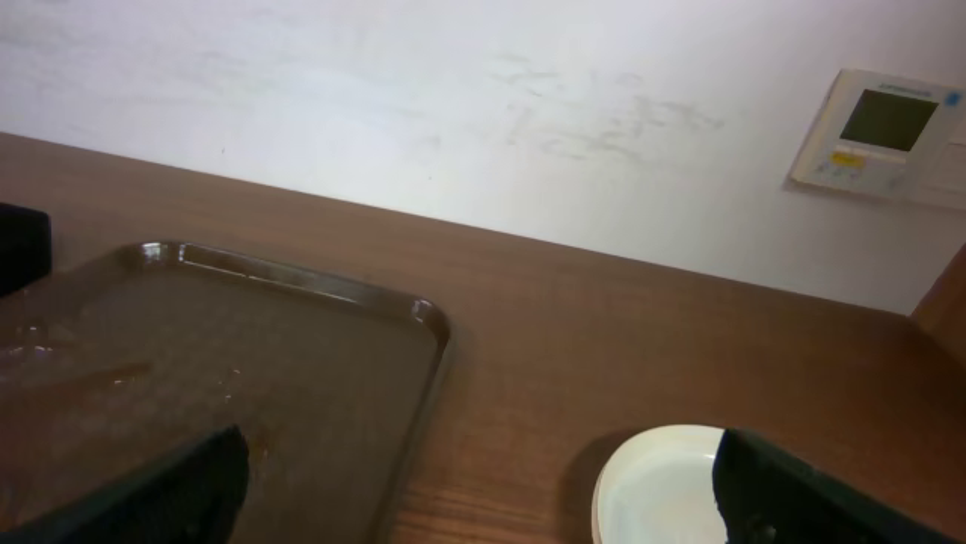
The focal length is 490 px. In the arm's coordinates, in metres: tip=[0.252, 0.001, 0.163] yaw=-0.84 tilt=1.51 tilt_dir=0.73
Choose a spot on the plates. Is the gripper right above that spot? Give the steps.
Plates: at (663, 491)
Going straight down, the gripper lands: below the image
Error right in the image ≈ 0.147 m
Error up in the image ≈ 0.142 m
Image right, in the arm's axes = (cos(yaw), sin(yaw)) = (cos(-0.84), sin(-0.84)) = (0.667, -0.745)
Image up, in the arm's axes = (-sin(yaw), cos(yaw)) = (0.745, 0.667)
Move = error right × image right + error up × image up = 0.147 × (0.667, -0.745) + 0.142 × (0.745, 0.667) = (0.204, -0.015) m
Target = tip + move = (0.252, 0.001) + (0.204, -0.015) = (0.456, -0.014) m
Length of the move = √(0.204² + (-0.015)²) = 0.205 m
Lined up (within 0.02 m)? 0.205 ≥ 0.02, so no
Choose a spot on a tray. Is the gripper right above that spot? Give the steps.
Tray: at (227, 348)
Going straight down, the gripper lands: below the image
Error right in the image ≈ -0.160 m
Error up in the image ≈ 0.221 m
Image right, in the arm's axes = (cos(yaw), sin(yaw)) = (cos(-0.84), sin(-0.84)) = (0.667, -0.745)
Image up, in the arm's axes = (-sin(yaw), cos(yaw)) = (0.745, 0.667)
Move = error right × image right + error up × image up = -0.160 × (0.667, -0.745) + 0.221 × (0.745, 0.667) = (0.058, 0.267) m
Target = tip + move = (0.252, 0.001) + (0.058, 0.267) = (0.310, 0.268) m
Length of the move = √(0.058² + 0.267²) = 0.273 m
Lined up (within 0.02 m)? 0.273 ≥ 0.02, so no
